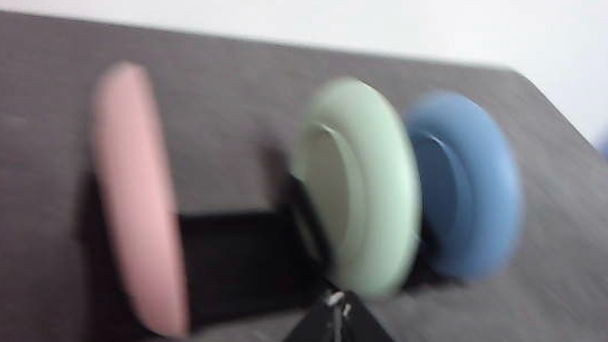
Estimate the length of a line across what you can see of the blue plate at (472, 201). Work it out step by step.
Actual span ≈ 17.5 cm
Edges: (453, 93), (482, 274)
Span in pixels = √((482 − 453)² + (274 − 93)²) = 183 px
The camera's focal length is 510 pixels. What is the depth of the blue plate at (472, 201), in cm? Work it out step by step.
Depth = focal length × actual span ÷ span in pixels = 510 × 17.5 ÷ 183 = 48.8 cm
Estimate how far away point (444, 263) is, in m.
0.51
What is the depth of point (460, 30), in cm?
97.3
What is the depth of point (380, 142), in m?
0.38
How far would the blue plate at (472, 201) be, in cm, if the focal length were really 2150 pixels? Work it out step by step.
Depth = focal length × actual span ÷ span in pixels = 2150 × 17.5 ÷ 183 = 205.6 cm
